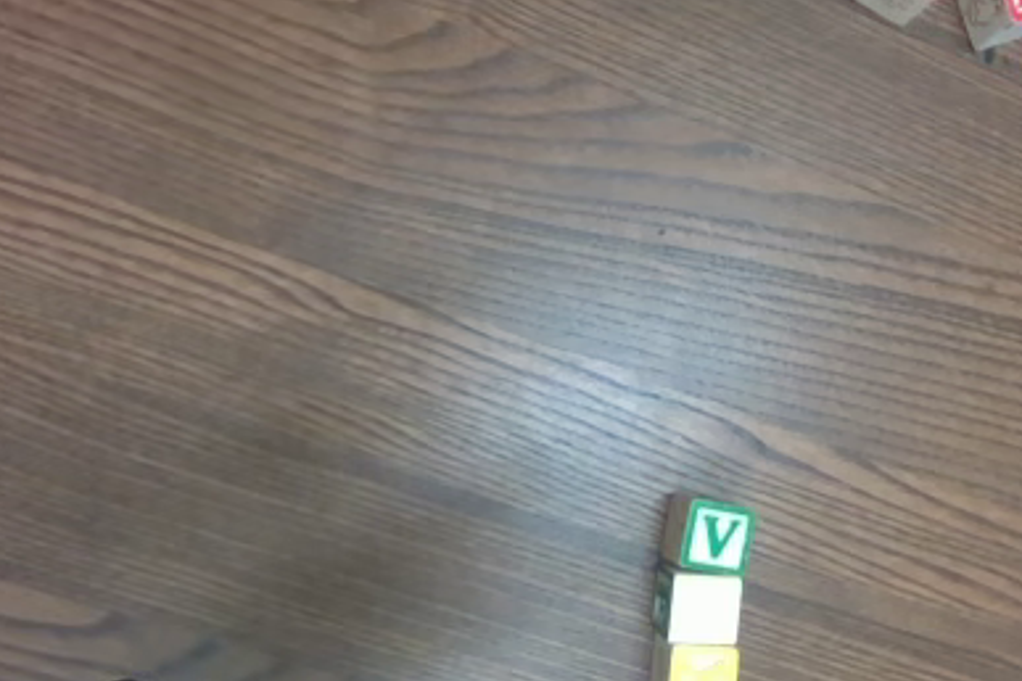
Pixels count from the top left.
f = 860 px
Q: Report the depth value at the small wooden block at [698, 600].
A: about 365mm
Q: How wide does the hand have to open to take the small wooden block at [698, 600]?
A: about 35mm
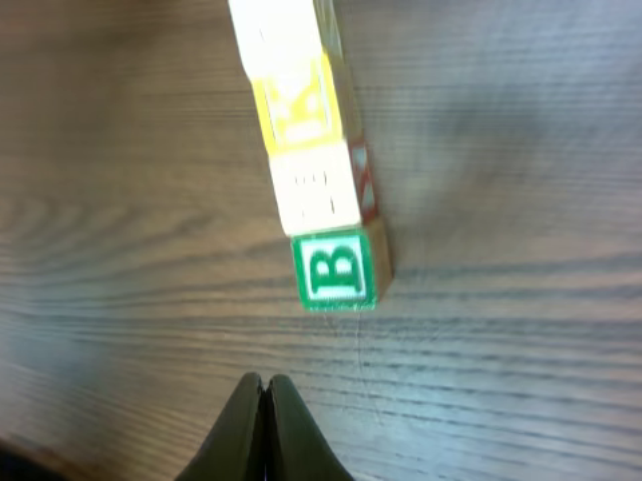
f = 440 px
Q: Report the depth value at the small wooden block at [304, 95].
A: about 155mm
